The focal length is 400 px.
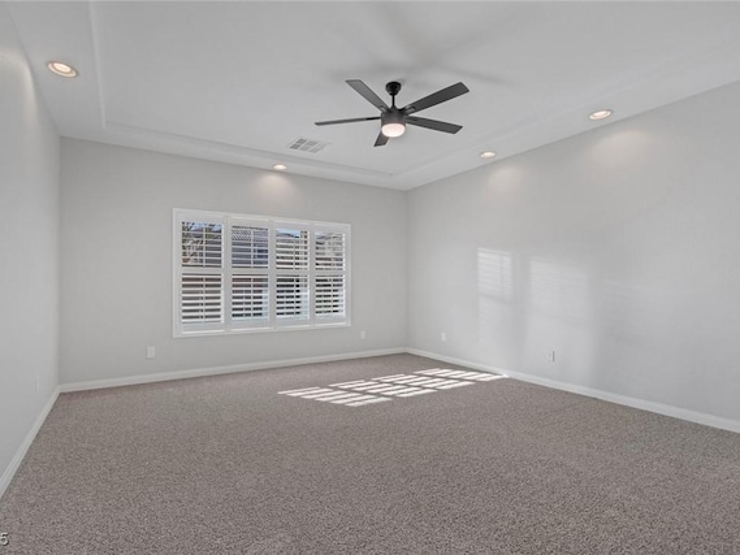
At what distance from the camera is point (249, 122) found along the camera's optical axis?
4.14 metres

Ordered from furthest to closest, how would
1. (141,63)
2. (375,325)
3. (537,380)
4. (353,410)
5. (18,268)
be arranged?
(375,325) > (537,380) > (353,410) > (141,63) > (18,268)

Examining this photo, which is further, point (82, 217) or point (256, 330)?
point (256, 330)

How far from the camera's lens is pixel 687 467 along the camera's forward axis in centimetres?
266

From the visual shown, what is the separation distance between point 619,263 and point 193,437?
416 cm

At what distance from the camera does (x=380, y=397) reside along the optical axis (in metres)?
4.15

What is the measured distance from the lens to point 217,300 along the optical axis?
5.12 metres

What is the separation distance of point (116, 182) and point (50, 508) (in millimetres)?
3558

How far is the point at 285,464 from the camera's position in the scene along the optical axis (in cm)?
256

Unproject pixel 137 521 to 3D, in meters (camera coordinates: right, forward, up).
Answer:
(-1.14, 1.90, -1.19)

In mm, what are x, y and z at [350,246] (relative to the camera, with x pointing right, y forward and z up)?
(-315, 6234, 484)

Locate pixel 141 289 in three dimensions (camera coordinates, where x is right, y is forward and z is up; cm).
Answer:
(-269, 458, -14)

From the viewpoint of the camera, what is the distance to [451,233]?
5.96 metres

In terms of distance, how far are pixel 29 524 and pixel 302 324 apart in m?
4.03

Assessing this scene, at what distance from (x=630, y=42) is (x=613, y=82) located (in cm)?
59

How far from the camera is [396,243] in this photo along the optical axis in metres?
6.71

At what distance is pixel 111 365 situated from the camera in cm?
438

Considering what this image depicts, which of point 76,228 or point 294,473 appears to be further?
point 76,228

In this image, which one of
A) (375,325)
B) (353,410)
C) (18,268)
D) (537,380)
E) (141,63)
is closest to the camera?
(18,268)

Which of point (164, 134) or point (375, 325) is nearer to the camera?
point (164, 134)

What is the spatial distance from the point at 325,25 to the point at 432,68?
959 mm

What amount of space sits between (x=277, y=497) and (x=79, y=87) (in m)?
3.46

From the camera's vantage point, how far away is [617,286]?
4.09 metres
